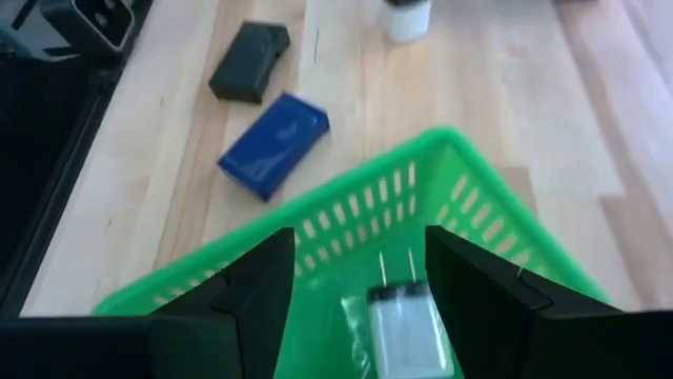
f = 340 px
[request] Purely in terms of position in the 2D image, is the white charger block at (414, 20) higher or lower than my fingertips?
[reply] Higher
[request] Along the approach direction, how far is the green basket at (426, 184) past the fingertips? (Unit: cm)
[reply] 5.2
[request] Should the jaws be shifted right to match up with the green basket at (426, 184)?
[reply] Yes
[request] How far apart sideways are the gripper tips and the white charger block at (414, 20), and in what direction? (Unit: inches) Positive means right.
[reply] +1.6
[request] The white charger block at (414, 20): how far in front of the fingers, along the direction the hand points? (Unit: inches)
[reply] 6.0
